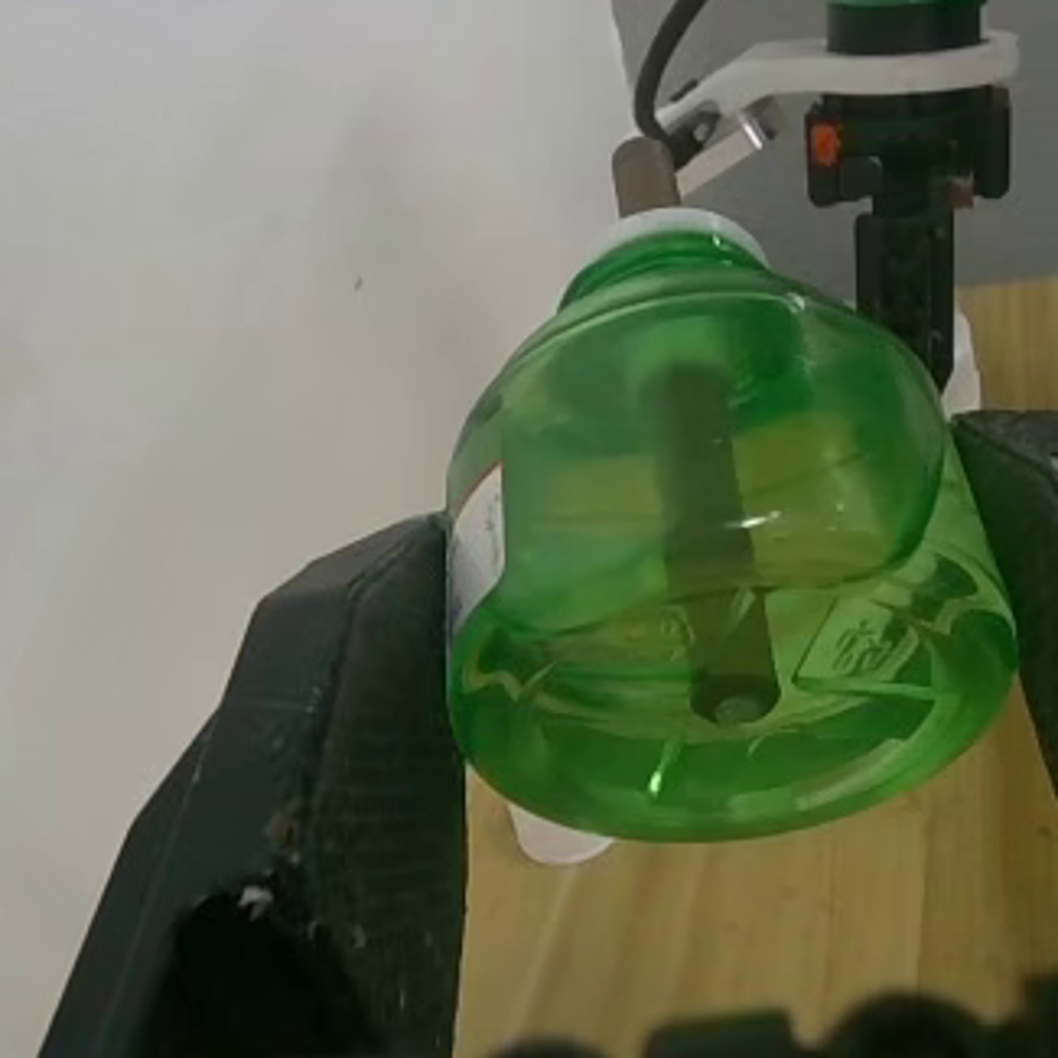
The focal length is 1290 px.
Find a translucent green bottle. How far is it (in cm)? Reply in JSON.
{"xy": [734, 629], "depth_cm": 9.4}
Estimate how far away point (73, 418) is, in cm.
30.8
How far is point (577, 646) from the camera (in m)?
0.094
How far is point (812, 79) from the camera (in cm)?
34.8
